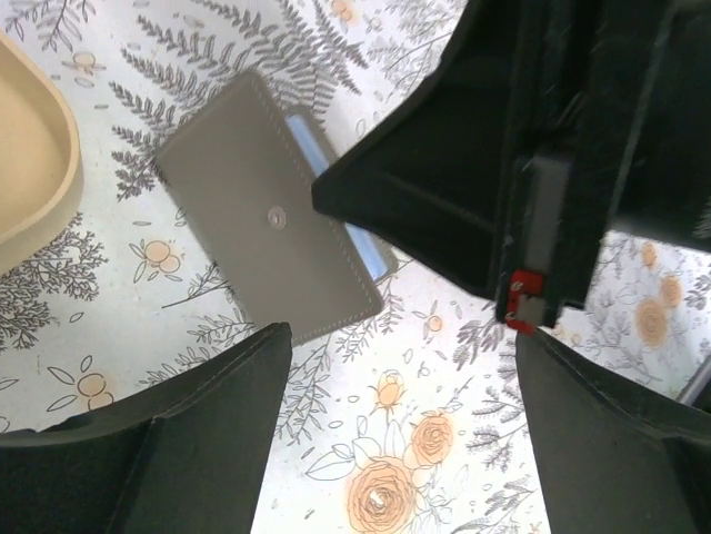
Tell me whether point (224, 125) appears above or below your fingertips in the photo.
Point (224, 125) appears above the fingertips in the photo.
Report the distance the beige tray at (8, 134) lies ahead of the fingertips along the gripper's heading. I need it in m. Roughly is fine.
Approx. 0.08 meters.
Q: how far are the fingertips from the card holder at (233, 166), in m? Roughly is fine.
About 0.10 meters straight-line.
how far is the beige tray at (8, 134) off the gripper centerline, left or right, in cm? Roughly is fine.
Estimate: 16 centimeters left.
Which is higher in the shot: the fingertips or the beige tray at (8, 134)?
The beige tray at (8, 134) is higher in the shot.
